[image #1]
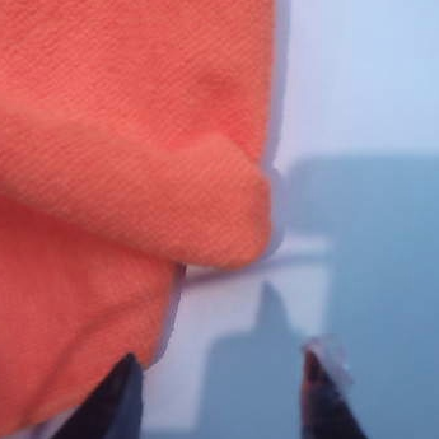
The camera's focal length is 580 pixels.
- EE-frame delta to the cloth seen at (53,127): left: 5.2 cm, up: 0.3 cm, forward: 7.0 cm
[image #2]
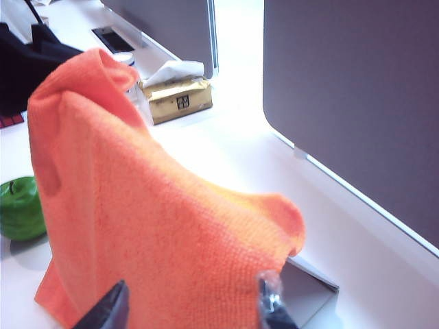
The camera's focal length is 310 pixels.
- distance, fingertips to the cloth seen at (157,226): 7.8 cm
